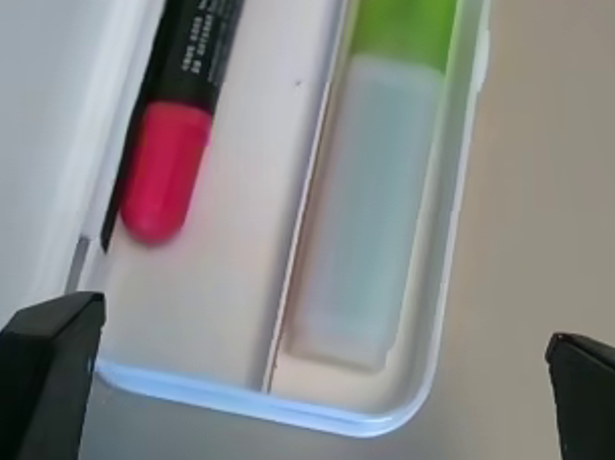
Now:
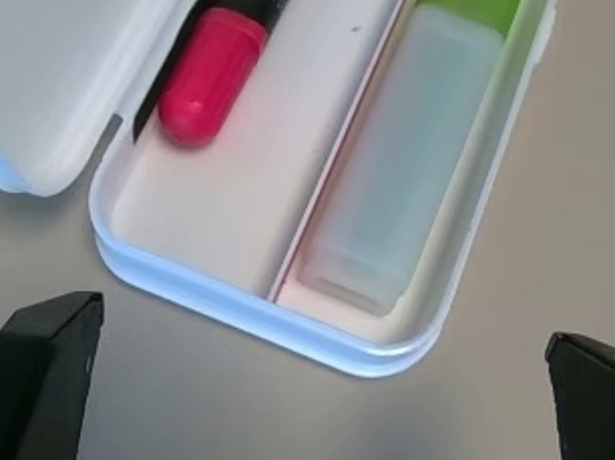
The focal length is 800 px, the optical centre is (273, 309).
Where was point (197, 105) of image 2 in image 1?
[158, 204]
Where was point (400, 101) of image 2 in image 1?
[353, 157]
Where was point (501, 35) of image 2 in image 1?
[438, 70]
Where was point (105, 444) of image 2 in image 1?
out of view
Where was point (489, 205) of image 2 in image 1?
[457, 242]
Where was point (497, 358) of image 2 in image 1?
[490, 395]
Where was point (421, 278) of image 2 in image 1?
[403, 331]
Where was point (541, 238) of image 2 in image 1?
[513, 265]
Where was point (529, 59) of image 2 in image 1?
[471, 84]
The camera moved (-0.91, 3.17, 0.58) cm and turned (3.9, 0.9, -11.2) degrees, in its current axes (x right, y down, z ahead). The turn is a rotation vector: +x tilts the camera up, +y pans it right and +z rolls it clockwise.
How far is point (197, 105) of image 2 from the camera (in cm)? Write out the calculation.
In image 1: (158, 204)
Lens distortion: small
Corrected for the turn = (158, 204) rotated by (-3.9, -0.9, 11.2) degrees = (163, 237)
Parallax in y = 237 - 105 = 132 px
Pixels from centre = 237 - 309 = -72 px
Depth = (focal length * move down - pixels from centre * move ahead) / parallax = (800 * 3.17 - (-72) * 0.58) / 132 = (2536 - (-41.76)) / 132 = 2577.76 / 132 = 19.5 cm
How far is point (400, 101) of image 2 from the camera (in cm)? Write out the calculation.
In image 1: (353, 157)
Lens distortion: small
Corrected for the turn = (353, 157) rotated by (-3.9, -0.9, 11.2) degrees = (362, 230)
Parallax in y = 230 - 101 = 129 px
Pixels from centre = 230 - 309 = -79 px
Depth = (focal length * move down - pixels from centre * move ahead) / parallax = (800 * 3.17 - (-79) * 0.58) / 129 = (2536 - (-45.82)) / 129 = 2581.82 / 129 = 20.0 cm
